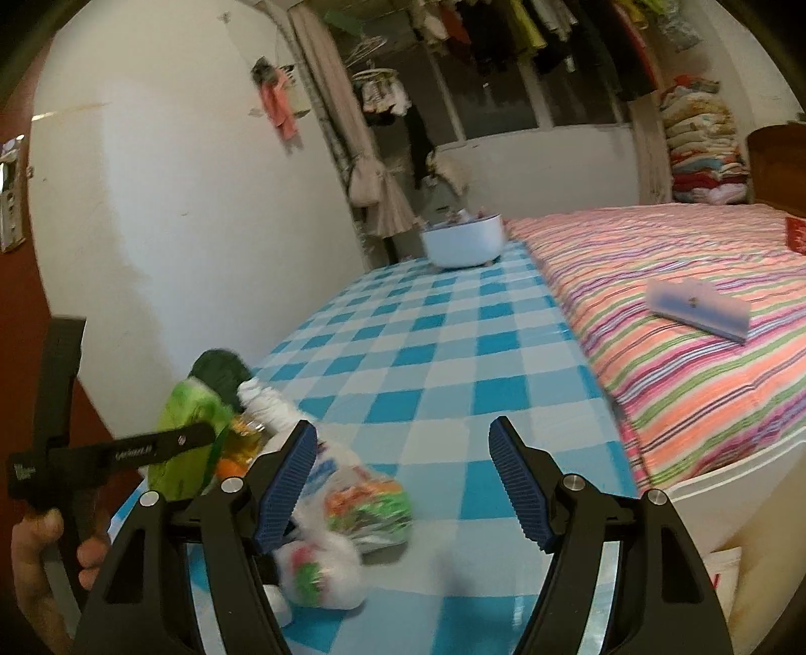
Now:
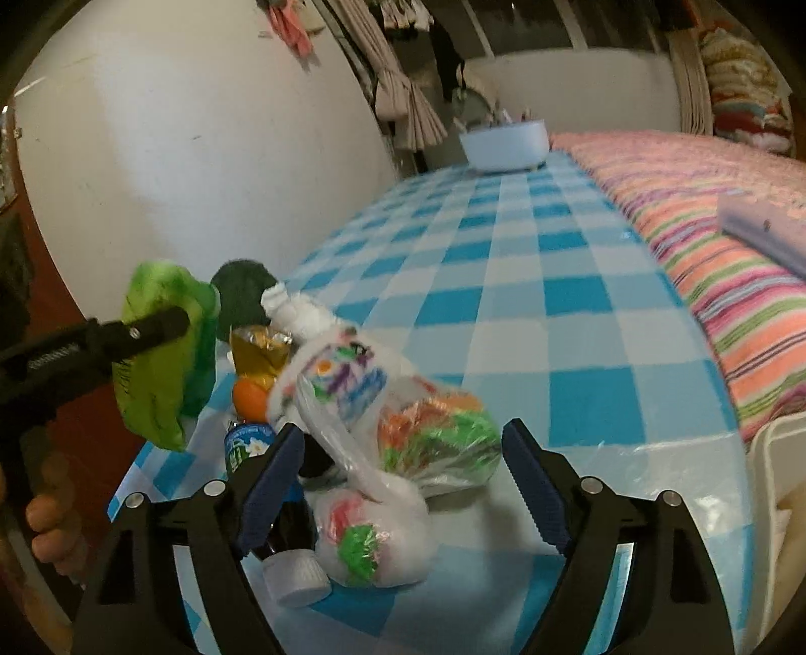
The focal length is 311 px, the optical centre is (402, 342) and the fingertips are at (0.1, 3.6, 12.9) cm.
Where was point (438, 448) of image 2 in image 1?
[366, 517]
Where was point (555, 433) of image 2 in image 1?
[465, 510]
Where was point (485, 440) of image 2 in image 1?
[401, 513]
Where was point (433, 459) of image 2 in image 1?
[364, 525]
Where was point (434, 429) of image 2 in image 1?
[364, 504]
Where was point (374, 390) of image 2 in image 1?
[325, 476]
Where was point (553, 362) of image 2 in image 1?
[472, 454]
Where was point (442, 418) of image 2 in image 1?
[370, 497]
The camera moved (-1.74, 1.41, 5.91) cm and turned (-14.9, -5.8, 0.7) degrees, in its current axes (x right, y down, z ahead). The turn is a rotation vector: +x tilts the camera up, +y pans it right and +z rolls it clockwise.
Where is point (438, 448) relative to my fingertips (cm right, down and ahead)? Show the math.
Match in image 1: (366, 517)
Lens distortion: too large to triangulate
Depth: about 11.8 cm
Right of the camera: about 1.4 cm
Down from the camera: about 4.2 cm
Offset = (right, down, depth) - fingertips = (1.4, 4.2, 11.8) - (0.1, 3.6, 12.9) = (1.3, 0.6, -1.1) cm
Would the fingertips close on that exact spot? yes
